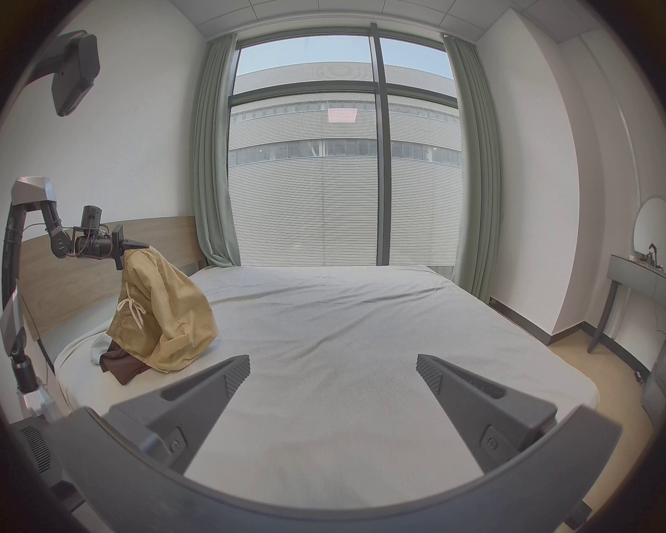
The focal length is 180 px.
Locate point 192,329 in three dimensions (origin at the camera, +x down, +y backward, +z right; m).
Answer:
(0.174, -0.407, -0.391)

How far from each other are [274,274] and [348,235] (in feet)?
2.38

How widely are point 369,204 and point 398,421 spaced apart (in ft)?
4.97

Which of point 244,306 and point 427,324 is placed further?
point 244,306

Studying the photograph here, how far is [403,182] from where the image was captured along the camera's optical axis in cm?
135.6

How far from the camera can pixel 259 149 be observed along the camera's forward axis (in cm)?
135.5

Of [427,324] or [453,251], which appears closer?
[427,324]

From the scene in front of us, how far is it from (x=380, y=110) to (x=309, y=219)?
3.775 ft

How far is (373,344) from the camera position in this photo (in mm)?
535

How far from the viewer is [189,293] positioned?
427 millimetres

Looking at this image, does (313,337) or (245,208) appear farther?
(245,208)

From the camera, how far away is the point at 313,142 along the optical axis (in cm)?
136.2

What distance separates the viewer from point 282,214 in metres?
1.52

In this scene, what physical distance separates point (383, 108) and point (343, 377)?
1.81 metres

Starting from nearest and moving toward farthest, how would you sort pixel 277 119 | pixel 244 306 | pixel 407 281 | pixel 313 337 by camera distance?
pixel 313 337
pixel 244 306
pixel 407 281
pixel 277 119

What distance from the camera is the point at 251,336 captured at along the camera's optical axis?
578 mm

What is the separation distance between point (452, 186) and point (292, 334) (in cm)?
169.7

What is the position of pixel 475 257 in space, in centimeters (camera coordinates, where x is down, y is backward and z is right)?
(-8.6, -132.7, 126.2)

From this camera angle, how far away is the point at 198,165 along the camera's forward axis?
118.2 centimetres

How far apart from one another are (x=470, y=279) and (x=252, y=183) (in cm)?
213.8

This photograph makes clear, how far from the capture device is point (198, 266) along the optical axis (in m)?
1.39

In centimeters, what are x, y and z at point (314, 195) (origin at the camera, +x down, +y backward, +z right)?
(-61.4, -148.7, -15.5)

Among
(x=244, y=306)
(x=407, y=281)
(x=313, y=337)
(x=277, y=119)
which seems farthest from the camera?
(x=277, y=119)
